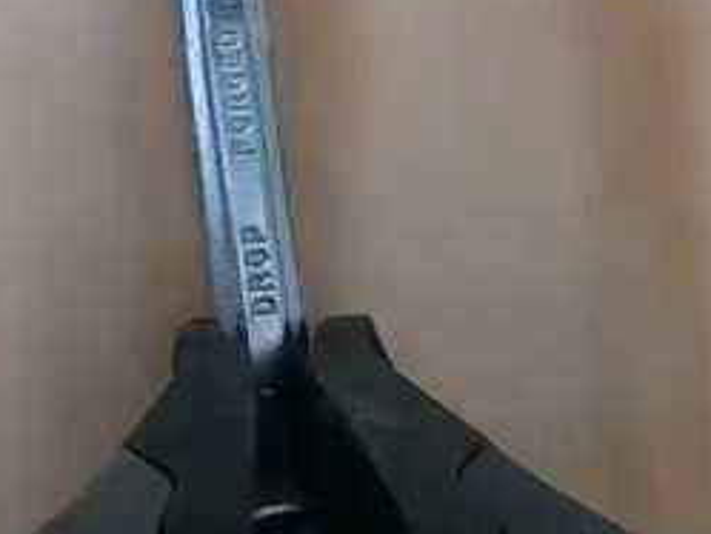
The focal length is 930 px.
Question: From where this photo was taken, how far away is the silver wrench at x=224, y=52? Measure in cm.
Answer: 9.2

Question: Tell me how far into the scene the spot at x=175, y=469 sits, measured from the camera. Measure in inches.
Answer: 2.7

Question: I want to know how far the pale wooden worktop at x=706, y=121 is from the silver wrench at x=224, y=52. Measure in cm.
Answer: 5.0

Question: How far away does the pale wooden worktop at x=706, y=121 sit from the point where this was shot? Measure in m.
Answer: 0.102

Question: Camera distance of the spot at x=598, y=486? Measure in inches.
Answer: 3.9

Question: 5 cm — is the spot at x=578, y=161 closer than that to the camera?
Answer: No.

